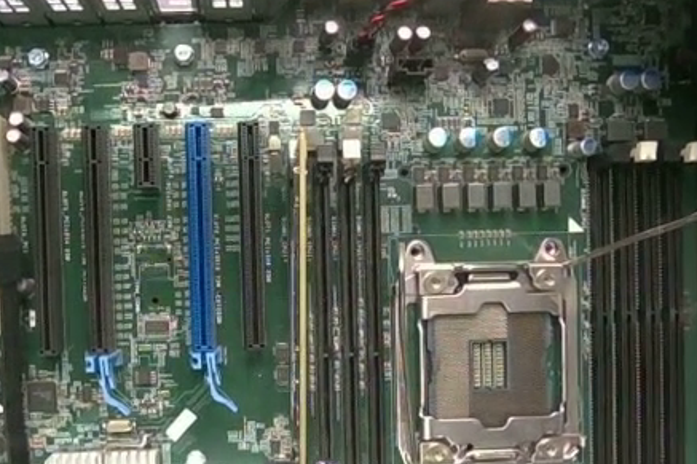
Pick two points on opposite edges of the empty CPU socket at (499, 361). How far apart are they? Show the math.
Physical size ≈ 7.6 cm
Edge pixels: (398, 365), (575, 359)
Apparent size = √((575 - 398)² + (365 - 359)²) = 177 px
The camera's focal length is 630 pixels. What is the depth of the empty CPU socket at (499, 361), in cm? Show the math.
Depth = focal length · physical size / apparent size = 630 · 7.6 / 177 = 27.1 cm
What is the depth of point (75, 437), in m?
0.26
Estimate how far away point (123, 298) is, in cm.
25.9
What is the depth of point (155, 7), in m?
0.24
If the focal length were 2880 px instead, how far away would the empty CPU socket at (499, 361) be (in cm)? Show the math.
Depth = focal length · physical size / apparent size = 2880 · 7.6 / 177 = 123.7 cm
